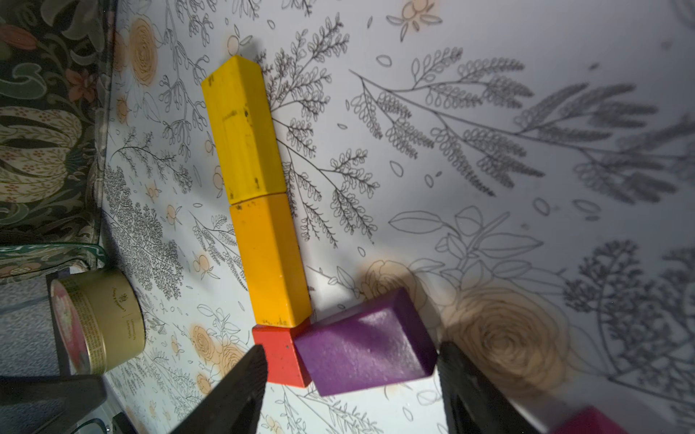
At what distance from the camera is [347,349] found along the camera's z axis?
0.335ft

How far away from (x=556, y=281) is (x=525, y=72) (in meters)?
0.060

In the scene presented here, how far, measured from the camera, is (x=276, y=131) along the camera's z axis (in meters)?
0.121

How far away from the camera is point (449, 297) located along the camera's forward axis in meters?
0.093

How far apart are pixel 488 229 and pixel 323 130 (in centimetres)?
7.5

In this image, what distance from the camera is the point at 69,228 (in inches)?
9.51

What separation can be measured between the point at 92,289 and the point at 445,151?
1.051ft

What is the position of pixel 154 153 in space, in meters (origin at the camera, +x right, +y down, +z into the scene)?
(-0.148, -0.046, 0.184)

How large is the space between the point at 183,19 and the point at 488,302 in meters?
0.208

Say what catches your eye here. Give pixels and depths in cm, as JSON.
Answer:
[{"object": "purple block", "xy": [367, 342], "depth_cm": 9.6}]

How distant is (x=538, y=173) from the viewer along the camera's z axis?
0.243 feet

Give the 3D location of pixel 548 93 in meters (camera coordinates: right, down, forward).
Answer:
(0.057, -0.034, 0.070)

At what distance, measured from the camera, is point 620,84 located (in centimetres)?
6.3

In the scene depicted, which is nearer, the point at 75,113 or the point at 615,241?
the point at 615,241

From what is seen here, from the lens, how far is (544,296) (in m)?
0.078

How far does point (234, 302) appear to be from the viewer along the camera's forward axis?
0.536 ft

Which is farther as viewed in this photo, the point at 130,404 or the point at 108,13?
the point at 130,404

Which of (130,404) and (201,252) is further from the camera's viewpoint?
(130,404)
